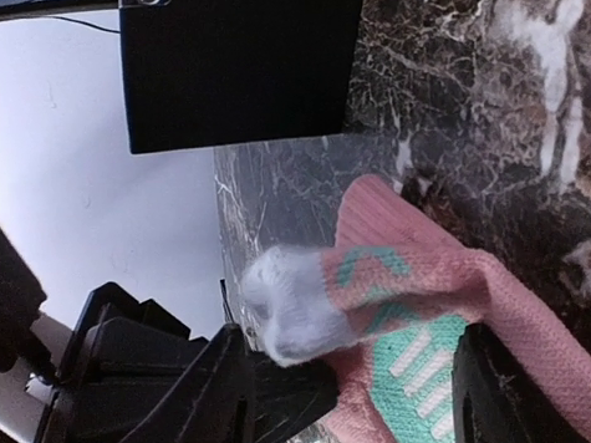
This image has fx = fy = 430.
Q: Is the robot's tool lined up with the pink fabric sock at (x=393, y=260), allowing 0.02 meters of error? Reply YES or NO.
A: YES.
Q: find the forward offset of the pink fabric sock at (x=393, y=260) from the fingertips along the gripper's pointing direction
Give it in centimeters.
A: 2 centimeters.
